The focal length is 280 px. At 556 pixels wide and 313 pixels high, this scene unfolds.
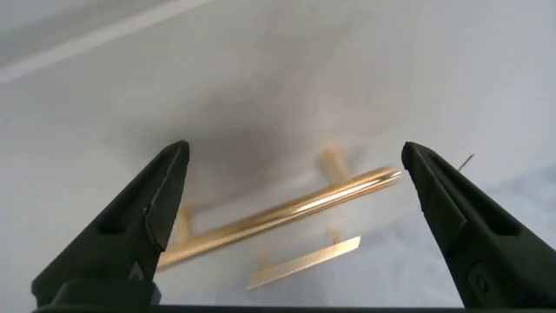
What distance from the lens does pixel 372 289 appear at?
0.52 m

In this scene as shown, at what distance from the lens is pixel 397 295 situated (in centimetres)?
50.9

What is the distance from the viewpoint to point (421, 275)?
0.52 m

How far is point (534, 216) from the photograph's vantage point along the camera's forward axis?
50.9cm

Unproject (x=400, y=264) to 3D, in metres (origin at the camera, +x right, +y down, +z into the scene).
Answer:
(0.234, 0.205, 0.530)

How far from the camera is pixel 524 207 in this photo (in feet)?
1.70

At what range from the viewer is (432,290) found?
50.1 cm

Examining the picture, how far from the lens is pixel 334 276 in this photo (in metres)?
0.54

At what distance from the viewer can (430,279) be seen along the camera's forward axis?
510mm

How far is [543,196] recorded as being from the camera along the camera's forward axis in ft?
1.70
